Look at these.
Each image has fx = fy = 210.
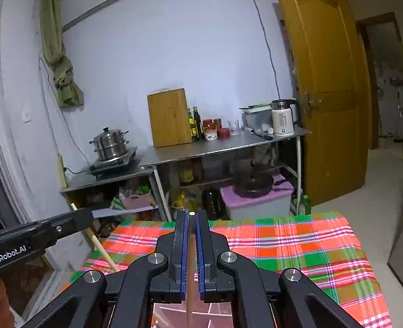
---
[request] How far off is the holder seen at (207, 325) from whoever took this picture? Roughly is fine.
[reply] 0.2 m.
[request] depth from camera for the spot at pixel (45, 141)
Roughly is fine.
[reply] 1.1 m.
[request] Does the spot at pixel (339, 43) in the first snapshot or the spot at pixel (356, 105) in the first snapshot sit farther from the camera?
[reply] The spot at pixel (356, 105) in the first snapshot.
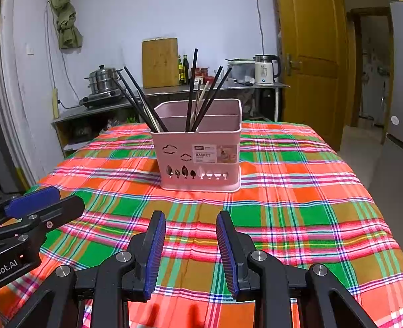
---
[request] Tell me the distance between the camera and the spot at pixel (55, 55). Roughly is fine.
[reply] 1.2 m.
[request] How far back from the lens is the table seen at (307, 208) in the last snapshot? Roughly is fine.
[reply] 0.3 m.
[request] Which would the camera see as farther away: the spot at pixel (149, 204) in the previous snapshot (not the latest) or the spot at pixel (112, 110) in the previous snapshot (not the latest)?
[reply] The spot at pixel (112, 110) in the previous snapshot (not the latest).
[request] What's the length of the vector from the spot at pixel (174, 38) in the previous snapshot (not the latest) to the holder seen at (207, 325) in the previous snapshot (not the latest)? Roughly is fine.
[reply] 1.8 m.
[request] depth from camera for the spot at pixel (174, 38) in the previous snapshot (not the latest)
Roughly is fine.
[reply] 1.5 m.
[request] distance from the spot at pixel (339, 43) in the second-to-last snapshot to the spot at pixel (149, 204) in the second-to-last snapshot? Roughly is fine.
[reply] 2.0 m.
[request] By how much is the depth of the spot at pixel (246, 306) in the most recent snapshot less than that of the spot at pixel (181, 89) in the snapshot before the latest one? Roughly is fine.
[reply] 1.4 m.
